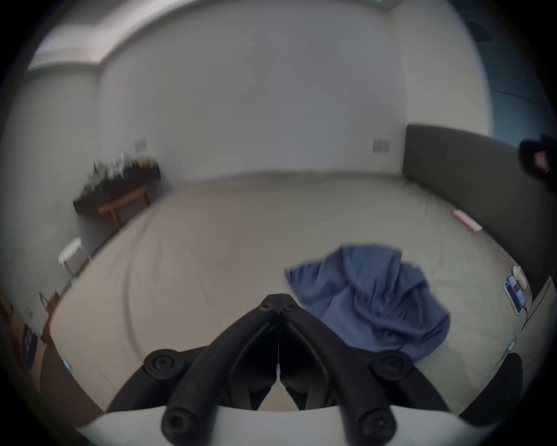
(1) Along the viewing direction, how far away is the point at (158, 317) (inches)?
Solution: 10.7
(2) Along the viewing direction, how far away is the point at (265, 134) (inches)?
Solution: 44.5
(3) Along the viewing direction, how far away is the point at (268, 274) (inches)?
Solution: 15.6
